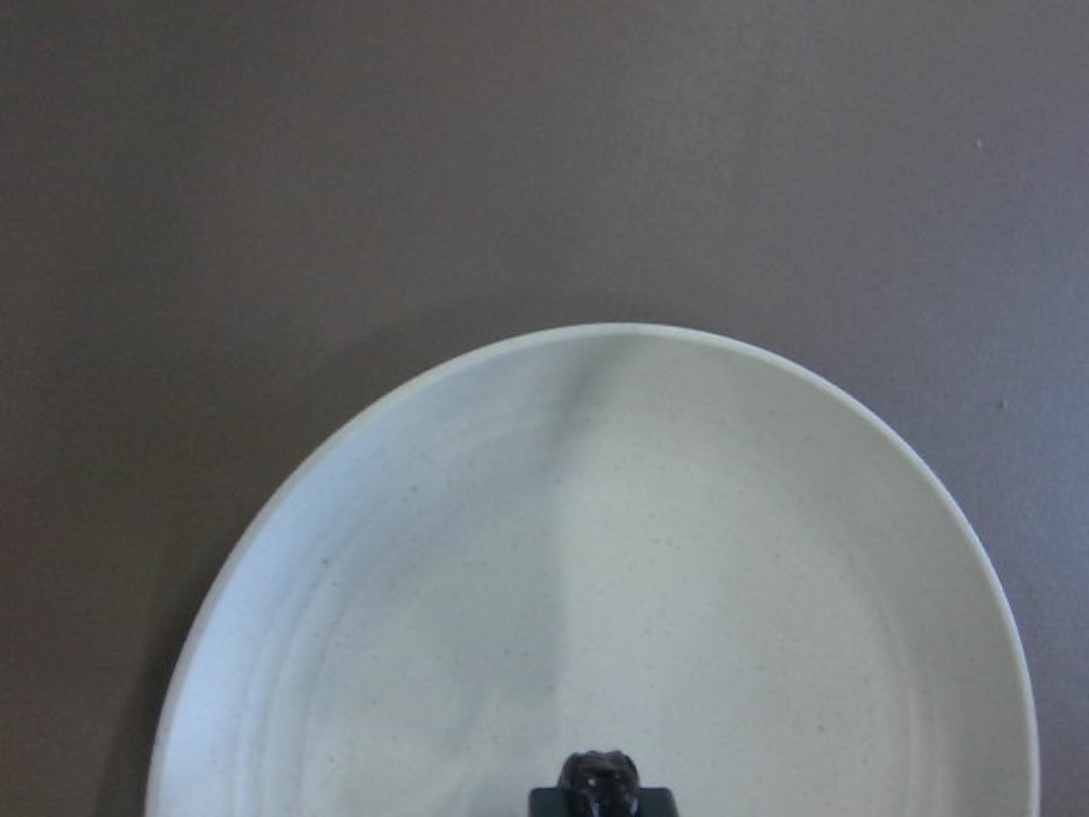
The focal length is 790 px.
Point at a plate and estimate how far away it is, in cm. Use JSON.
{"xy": [640, 540], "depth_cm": 19.8}
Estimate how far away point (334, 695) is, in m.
0.177
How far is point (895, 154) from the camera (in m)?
0.235
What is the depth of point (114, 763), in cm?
16.9
